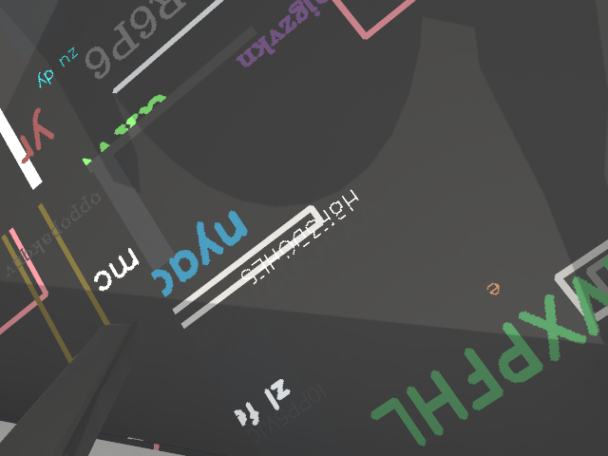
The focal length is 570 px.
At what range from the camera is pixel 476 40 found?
0.129 metres

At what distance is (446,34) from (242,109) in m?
0.052

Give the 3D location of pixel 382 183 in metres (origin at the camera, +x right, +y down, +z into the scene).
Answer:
(0.018, -0.010, 0.132)

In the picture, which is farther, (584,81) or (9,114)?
(9,114)

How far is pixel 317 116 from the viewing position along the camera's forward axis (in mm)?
138

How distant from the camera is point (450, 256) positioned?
4.99 inches

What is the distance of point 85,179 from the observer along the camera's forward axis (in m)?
0.154

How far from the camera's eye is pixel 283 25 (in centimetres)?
14.2

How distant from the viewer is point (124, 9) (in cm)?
15.6

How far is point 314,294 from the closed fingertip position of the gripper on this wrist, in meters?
0.022

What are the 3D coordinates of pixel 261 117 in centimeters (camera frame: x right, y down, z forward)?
(-1.1, -2.8, 14.2)

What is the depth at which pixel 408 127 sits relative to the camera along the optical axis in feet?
0.432

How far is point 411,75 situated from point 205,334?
8.0 cm

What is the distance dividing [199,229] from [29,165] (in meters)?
0.056

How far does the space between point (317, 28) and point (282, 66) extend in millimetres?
13

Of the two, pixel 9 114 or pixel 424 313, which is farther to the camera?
pixel 9 114

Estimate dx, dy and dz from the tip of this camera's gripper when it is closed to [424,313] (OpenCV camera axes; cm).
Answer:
(1.3, -0.3, 1.1)

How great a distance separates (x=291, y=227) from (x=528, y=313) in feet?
0.185

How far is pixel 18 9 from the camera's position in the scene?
0.166 m

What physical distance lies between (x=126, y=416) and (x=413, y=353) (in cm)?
7.5

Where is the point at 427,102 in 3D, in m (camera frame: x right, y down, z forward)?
(0.029, -0.029, 0.131)

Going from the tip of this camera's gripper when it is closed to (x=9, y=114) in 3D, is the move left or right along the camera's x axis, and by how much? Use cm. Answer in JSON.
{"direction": "left", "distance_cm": 9.8}

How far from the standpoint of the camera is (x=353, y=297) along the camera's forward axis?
0.132m

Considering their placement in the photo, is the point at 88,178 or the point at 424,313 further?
the point at 88,178
